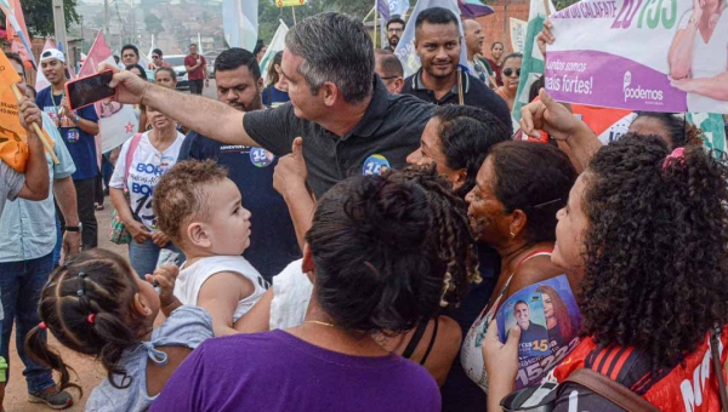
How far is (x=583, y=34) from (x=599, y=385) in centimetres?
194

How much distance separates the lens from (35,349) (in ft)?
7.26

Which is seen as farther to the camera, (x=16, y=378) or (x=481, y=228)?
(x=16, y=378)

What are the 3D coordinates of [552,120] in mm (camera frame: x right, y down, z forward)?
(655, -297, 2572)

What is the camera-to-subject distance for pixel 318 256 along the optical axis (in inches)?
57.3

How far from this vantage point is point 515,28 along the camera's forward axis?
10555mm

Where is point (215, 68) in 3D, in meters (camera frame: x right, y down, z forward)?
(-0.90, -0.83, 4.48)

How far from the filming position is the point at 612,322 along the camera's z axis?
1.62 metres

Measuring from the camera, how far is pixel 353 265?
1408 mm

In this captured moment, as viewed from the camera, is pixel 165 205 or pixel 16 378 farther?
pixel 16 378

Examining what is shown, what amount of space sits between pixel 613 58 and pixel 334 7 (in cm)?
4987

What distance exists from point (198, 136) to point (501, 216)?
2482mm

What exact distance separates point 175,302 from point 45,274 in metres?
2.39

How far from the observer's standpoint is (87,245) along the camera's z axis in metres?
7.35

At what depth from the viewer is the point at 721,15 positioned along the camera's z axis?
256cm

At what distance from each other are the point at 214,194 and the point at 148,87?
1.11 meters

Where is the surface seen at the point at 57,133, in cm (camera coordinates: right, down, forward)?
(-197, -47, 477)

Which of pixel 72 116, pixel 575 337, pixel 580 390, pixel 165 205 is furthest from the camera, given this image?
pixel 72 116

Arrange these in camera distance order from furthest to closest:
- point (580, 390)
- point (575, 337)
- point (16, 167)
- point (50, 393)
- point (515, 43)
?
point (515, 43) > point (50, 393) > point (16, 167) > point (575, 337) > point (580, 390)

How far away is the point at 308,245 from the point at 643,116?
2.30 metres

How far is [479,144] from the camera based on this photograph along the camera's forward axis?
233 cm

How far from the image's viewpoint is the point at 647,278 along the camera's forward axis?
1.58 meters

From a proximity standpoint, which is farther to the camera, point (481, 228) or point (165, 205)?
point (165, 205)
